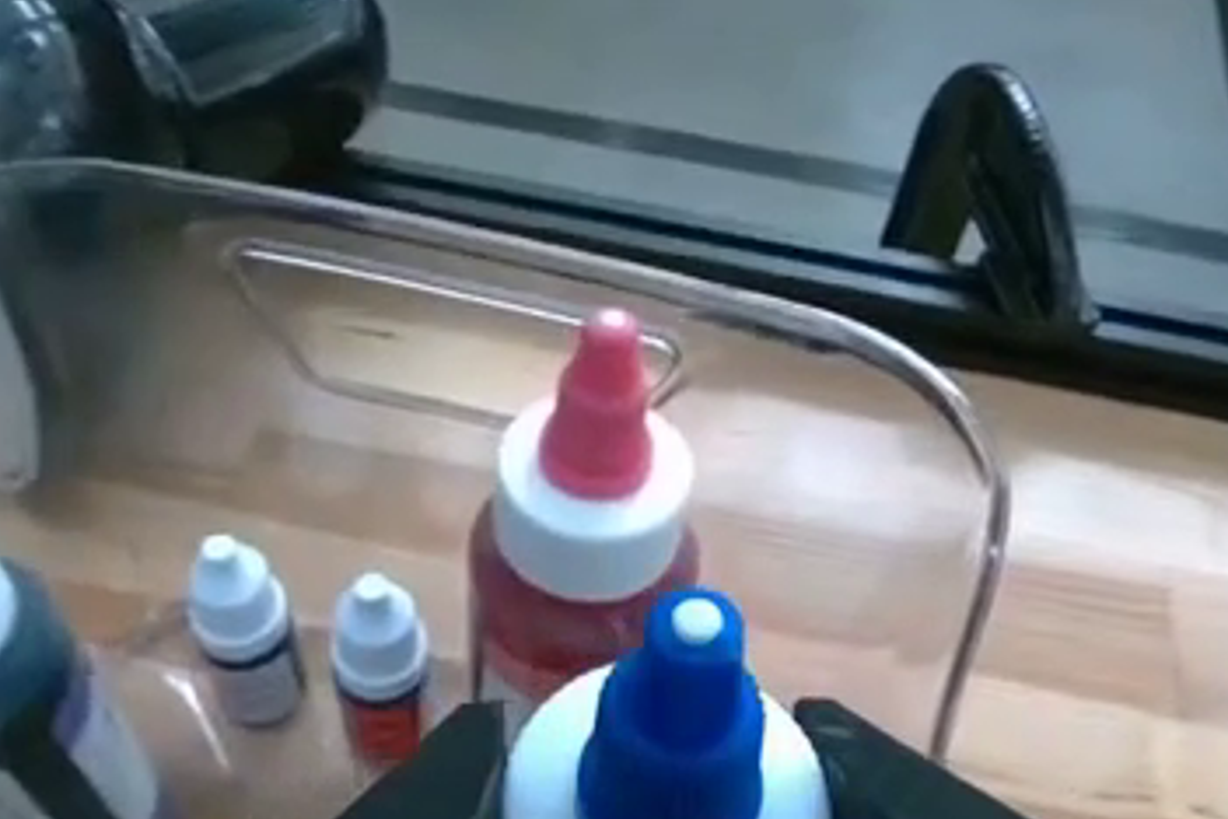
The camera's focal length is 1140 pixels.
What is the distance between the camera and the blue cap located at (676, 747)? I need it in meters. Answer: 0.079 m
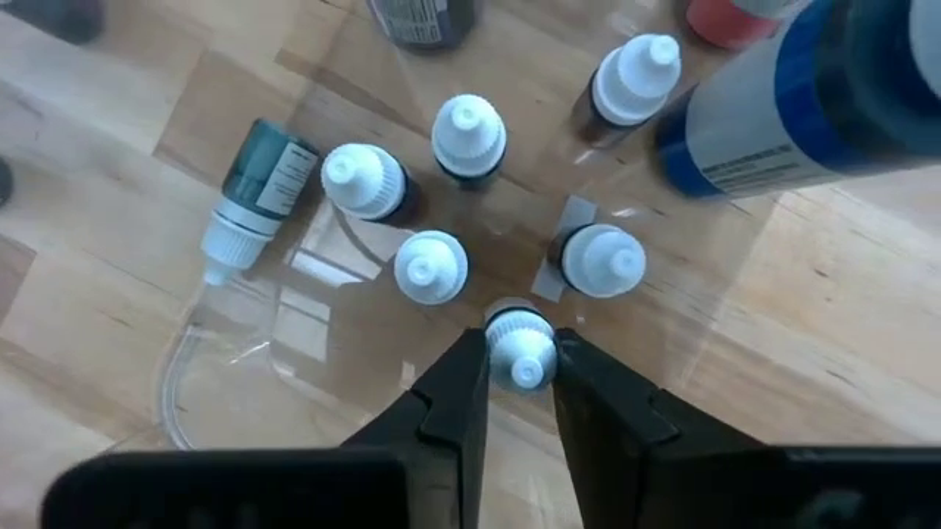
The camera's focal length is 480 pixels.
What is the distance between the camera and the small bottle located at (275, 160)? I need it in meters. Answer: 0.129 m
